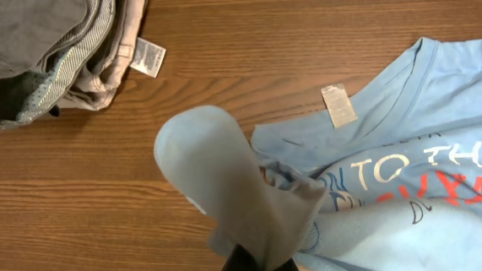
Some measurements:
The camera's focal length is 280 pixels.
Which direction, right or left, would a robot push the small white tag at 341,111 to get it to the fabric at 31,22? Answer: left
Is the width of the small white tag under 50 millimeters? Answer yes or no. Answer: yes
Toward the small white tag, does the fabric at 31,22 need to move up or down in the image? Answer: down
